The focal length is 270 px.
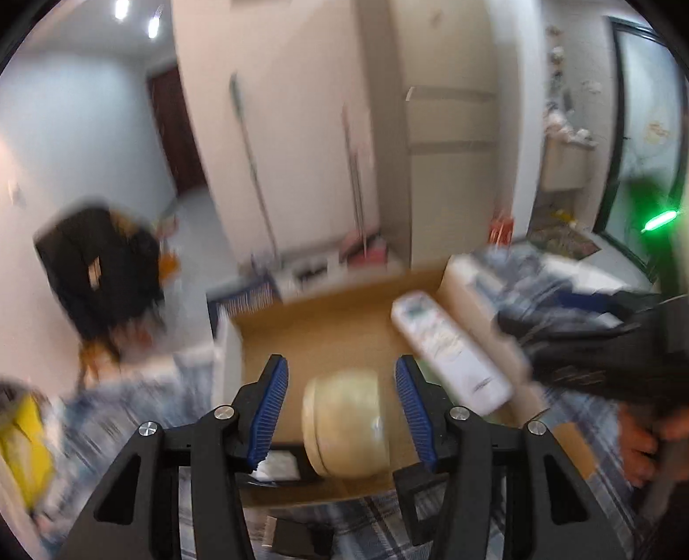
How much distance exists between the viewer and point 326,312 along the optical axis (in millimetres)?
274

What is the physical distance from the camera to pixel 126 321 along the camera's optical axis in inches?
39.37

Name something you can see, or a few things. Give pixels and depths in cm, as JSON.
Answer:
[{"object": "cream jar", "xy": [345, 428], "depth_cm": 13.3}]

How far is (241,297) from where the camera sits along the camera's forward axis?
58.37 inches

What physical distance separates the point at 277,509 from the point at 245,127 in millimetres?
1486

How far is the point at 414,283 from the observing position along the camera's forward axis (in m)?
0.278

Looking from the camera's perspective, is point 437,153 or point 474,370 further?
point 437,153

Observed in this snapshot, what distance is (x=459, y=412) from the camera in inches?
2.87

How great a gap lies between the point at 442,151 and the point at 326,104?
0.659 m

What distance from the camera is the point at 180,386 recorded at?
0.754 ft

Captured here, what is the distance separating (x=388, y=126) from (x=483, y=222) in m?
0.724

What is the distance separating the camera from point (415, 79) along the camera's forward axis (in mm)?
824

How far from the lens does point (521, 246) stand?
1585 millimetres

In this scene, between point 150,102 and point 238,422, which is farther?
point 150,102

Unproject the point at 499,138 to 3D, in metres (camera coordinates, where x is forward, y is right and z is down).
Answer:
(1.038, 0.761, -0.705)

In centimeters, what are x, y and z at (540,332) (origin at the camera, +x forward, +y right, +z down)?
(12.2, 11.1, 2.8)

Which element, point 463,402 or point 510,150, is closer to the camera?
point 463,402

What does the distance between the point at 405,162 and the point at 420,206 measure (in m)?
0.221
